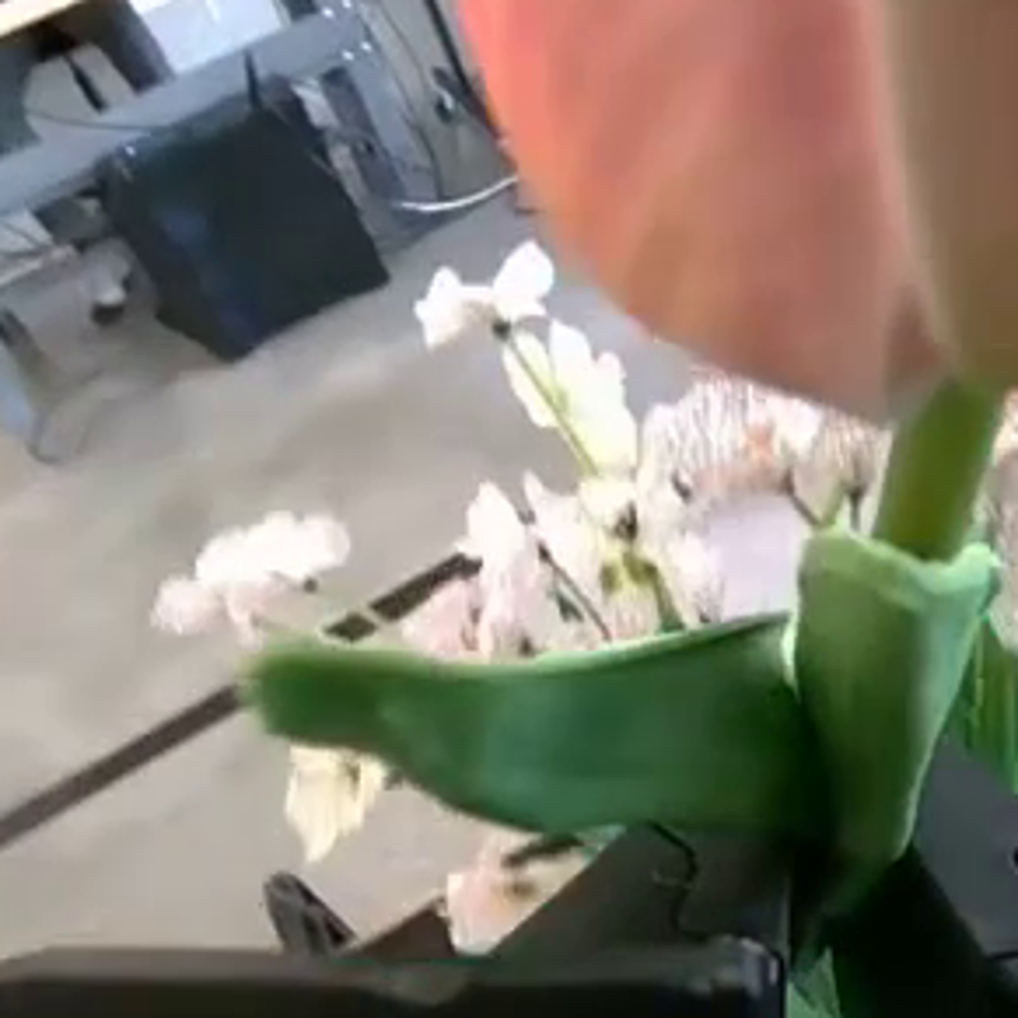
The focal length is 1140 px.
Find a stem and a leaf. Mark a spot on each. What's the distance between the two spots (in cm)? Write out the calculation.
Stem: at (946, 439), depth ≈ 7.2 cm
Leaf: at (648, 732), depth ≈ 7.5 cm
Offset in the image plane ≈ 2.7 cm
Depth offset = 7.5 - 7.2 = 0.3 cm
Straight-line distance = √(offset in the image plane² + depth offset²) = √(2.7² + 0.3²) = 2.7 cm
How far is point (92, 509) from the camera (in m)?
2.484
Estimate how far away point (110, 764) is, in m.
1.886
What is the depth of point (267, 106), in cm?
264.2
